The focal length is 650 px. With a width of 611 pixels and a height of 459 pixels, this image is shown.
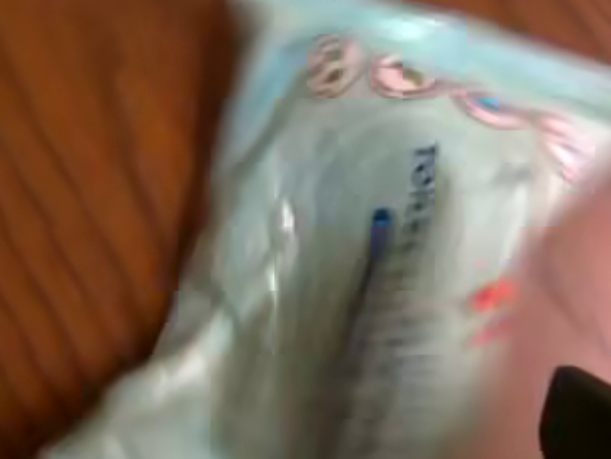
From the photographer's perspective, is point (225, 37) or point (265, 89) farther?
point (225, 37)

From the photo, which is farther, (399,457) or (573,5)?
(573,5)

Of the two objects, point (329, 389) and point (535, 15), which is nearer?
point (329, 389)

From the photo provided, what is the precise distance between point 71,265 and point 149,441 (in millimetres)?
47

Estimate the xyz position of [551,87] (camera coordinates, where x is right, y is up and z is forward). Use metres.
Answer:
(0.054, 0.032, 0.153)

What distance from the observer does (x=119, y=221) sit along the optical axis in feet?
0.52

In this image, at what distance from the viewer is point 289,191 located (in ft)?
0.47

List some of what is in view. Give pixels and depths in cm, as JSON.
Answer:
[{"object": "pale blue-and-white packet", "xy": [391, 261], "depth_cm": 13.9}]

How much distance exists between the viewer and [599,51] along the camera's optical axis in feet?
0.55

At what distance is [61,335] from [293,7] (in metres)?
0.10

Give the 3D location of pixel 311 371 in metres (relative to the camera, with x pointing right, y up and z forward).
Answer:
(0.001, -0.030, 0.140)

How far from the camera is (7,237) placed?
0.512 ft

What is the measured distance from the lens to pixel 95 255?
155 millimetres

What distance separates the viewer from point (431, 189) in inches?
5.46

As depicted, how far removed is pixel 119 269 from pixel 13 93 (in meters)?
0.06

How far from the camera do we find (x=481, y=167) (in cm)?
14.1

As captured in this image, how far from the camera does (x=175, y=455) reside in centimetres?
13.7

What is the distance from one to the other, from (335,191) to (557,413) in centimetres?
6.2
